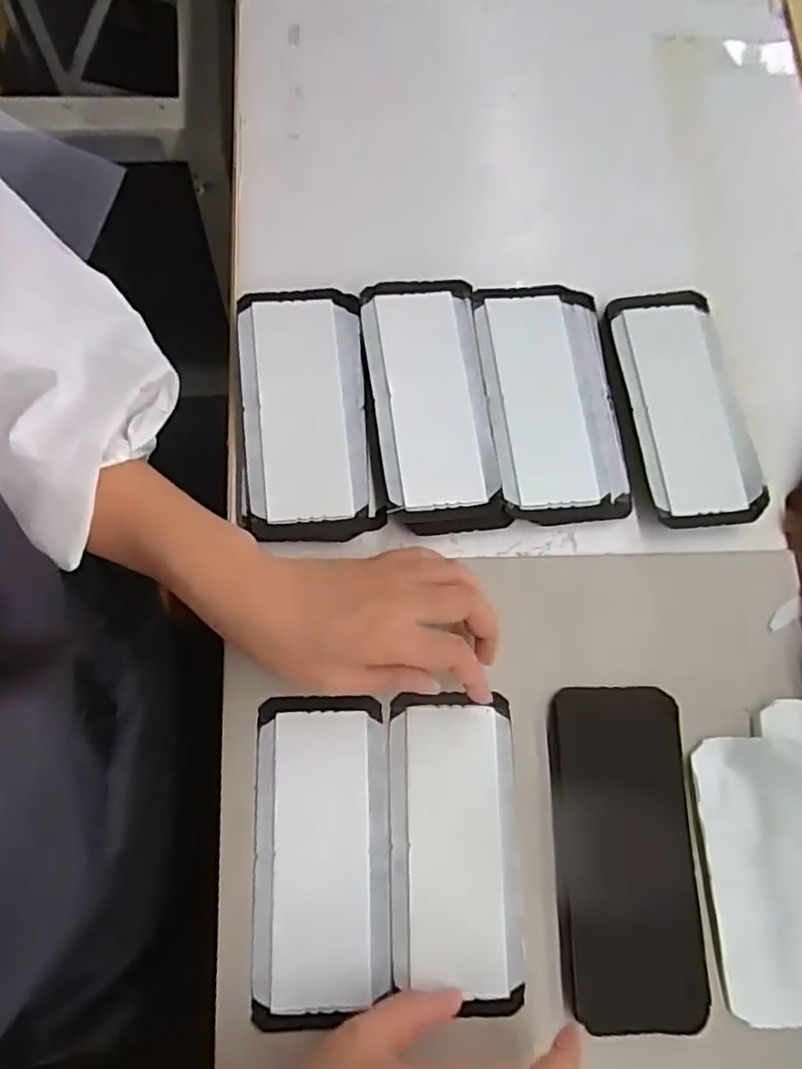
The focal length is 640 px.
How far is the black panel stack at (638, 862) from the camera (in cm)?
36.4
